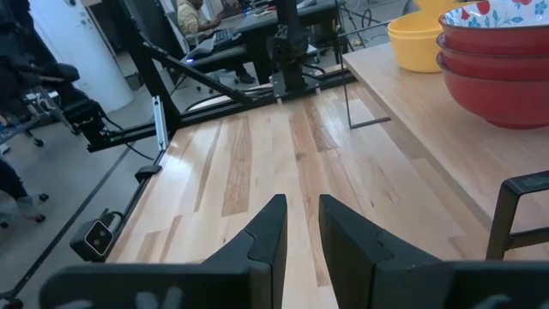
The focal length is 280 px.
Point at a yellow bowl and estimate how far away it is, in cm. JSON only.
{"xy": [416, 50], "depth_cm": 32.3}
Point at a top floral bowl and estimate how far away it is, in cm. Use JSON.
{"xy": [508, 29], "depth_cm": 16.1}
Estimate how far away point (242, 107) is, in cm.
78.2
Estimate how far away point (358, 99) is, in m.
0.657
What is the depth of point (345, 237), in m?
0.075
